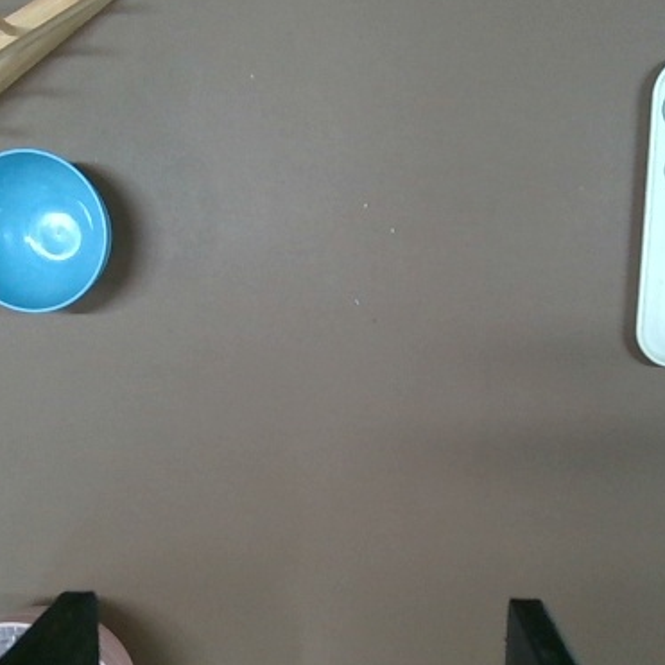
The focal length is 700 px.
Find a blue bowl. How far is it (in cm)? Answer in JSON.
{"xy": [29, 219], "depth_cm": 61.3}
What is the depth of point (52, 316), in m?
0.644
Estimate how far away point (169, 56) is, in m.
0.604
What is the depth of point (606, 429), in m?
0.638
